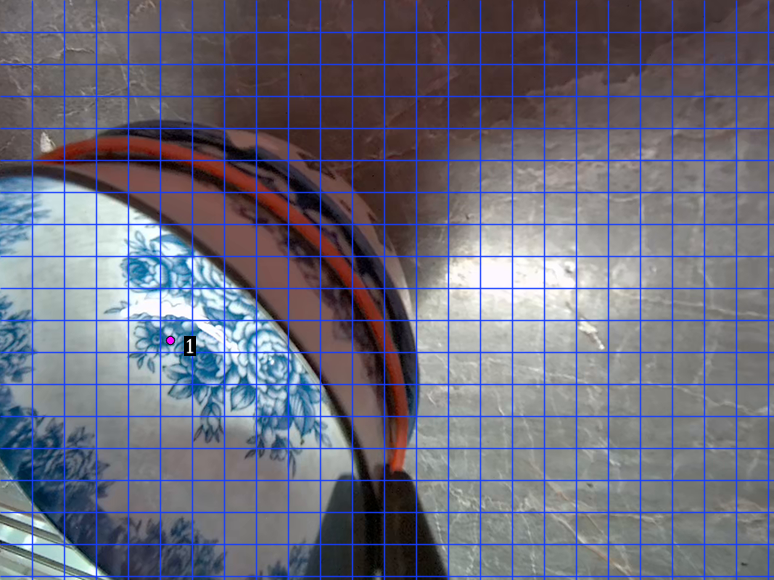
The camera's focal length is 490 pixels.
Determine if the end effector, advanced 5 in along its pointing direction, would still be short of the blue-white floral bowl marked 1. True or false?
False
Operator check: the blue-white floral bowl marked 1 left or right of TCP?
Left
